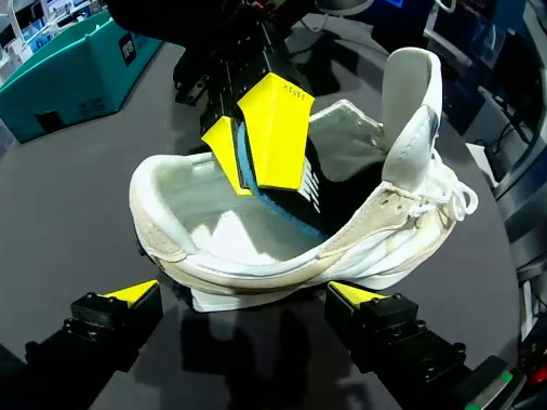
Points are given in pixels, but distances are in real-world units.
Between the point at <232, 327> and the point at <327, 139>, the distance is 6.0 in.
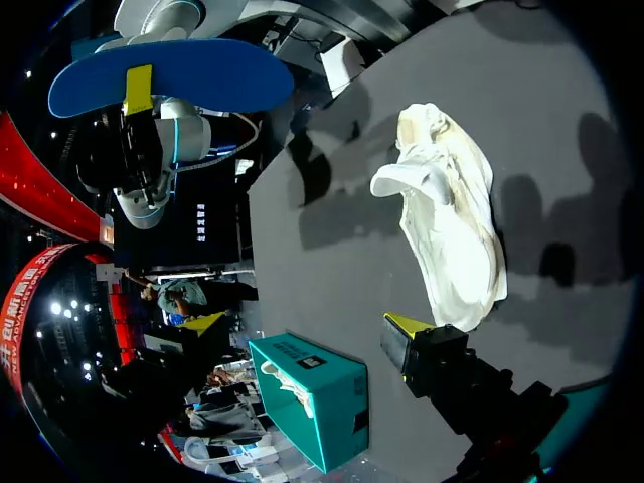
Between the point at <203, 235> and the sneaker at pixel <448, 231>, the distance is 88.5 in.
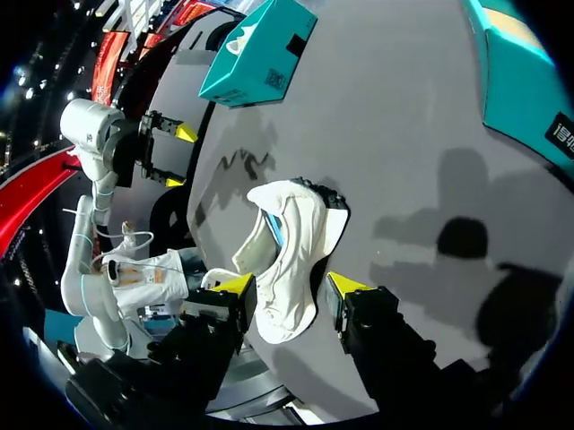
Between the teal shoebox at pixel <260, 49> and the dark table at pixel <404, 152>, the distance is 13.8 in.
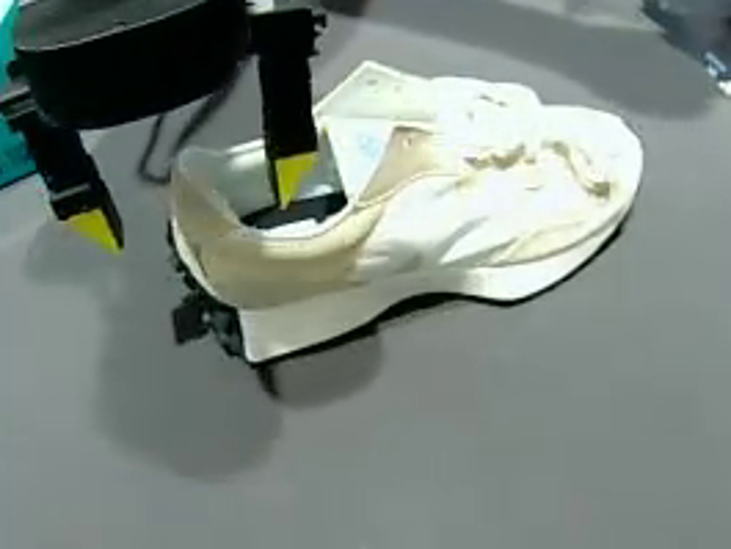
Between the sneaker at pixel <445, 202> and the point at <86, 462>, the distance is 9.8 in.
